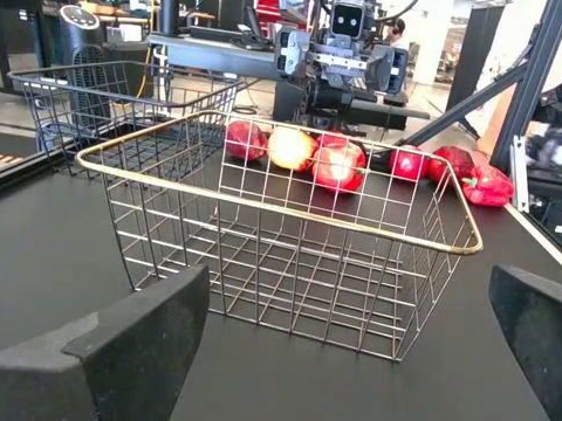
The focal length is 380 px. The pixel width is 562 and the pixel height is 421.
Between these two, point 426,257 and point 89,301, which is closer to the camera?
point 89,301

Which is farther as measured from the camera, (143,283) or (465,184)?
(465,184)

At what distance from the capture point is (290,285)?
0.379m

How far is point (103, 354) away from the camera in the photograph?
0.209ft

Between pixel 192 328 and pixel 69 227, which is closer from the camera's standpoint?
pixel 192 328

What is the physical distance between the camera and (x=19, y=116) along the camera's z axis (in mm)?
3468

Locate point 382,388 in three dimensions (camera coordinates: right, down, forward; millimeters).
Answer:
(75, 132, 271)

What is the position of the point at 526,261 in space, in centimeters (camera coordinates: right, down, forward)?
(32.0, 6.7, 46.3)

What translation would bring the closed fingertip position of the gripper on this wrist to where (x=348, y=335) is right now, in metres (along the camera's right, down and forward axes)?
(0.037, 0.087, 0.213)

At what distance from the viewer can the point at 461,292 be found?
39.0 centimetres

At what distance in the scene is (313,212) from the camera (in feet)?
1.726

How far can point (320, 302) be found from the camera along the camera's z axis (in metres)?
0.359

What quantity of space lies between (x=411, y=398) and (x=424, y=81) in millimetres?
4324

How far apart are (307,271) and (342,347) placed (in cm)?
10.6

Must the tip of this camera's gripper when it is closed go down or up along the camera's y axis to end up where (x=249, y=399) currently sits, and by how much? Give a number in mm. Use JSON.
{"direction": "down", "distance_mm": 111}

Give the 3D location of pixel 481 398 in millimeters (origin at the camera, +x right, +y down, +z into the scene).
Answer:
(154, 144, 273)

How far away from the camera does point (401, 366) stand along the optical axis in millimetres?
293

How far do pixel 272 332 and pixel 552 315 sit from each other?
0.265 meters

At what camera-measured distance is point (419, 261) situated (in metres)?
0.430

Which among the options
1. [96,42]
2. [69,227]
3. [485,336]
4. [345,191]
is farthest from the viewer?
[96,42]

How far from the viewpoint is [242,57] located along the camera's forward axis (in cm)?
104.5

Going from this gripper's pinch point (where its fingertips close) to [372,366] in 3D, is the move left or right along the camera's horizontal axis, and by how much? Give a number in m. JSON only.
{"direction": "right", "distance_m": 0.052}

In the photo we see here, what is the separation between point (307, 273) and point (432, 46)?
166.52 inches

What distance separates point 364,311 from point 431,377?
0.079m

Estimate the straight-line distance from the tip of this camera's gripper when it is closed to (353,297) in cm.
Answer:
26.6

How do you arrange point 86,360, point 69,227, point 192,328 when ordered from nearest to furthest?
point 86,360
point 192,328
point 69,227

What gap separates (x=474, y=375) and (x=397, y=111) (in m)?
0.899
